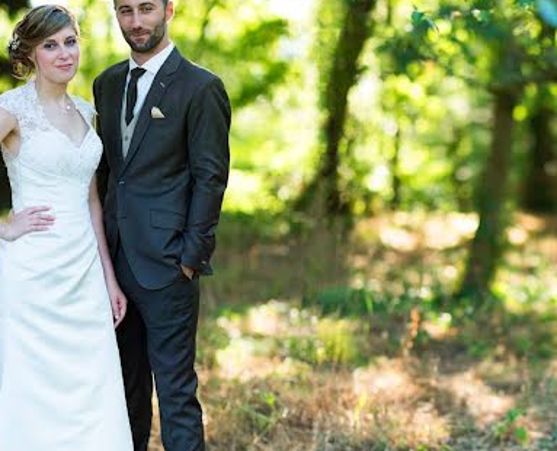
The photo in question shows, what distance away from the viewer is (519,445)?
6.14 metres

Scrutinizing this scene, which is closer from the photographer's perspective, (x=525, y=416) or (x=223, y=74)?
(x=525, y=416)

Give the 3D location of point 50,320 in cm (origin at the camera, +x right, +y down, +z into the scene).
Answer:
(-93, 39, 433)

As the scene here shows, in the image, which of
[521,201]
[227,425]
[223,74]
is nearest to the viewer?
[227,425]

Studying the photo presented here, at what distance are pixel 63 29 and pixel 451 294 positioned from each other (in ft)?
19.0

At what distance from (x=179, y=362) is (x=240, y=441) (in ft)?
5.36

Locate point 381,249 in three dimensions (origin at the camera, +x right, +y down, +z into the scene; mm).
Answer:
(1057, 242, 11182)

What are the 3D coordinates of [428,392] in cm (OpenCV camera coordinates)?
(93, 104, 689)

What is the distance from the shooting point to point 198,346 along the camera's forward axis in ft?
23.7

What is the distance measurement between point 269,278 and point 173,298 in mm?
5065

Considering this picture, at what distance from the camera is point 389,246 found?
448 inches

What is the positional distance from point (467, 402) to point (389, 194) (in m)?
8.52

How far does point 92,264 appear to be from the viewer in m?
4.39

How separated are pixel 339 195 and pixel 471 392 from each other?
3.71 m

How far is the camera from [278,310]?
8.40 meters

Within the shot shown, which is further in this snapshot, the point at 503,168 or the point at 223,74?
the point at 223,74

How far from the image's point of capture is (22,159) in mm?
4294

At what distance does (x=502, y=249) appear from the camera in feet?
33.6

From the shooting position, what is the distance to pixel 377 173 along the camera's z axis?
15.2m

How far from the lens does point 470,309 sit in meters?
8.65

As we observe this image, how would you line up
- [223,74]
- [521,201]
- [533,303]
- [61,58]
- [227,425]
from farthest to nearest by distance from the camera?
[521,201], [223,74], [533,303], [227,425], [61,58]

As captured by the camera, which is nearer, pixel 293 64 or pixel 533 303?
pixel 533 303

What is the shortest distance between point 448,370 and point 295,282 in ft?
6.87
